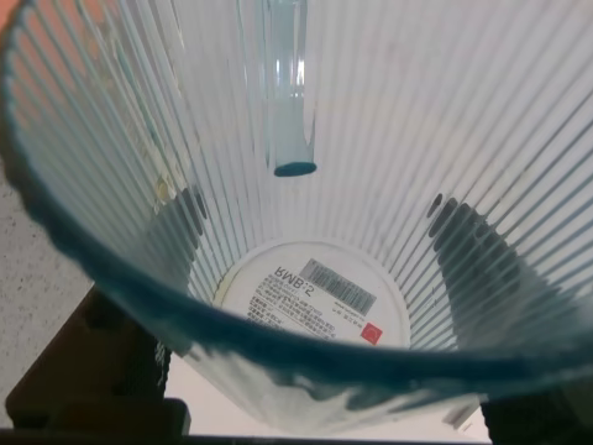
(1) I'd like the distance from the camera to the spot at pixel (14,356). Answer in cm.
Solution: 28.5
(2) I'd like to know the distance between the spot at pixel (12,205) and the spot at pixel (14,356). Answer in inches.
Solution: 5.1
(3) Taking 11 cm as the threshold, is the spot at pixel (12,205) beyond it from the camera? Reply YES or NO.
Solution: YES
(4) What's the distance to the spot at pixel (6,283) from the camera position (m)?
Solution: 0.246
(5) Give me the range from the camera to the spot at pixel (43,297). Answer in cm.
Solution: 29.9
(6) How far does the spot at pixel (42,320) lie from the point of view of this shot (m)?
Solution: 0.309
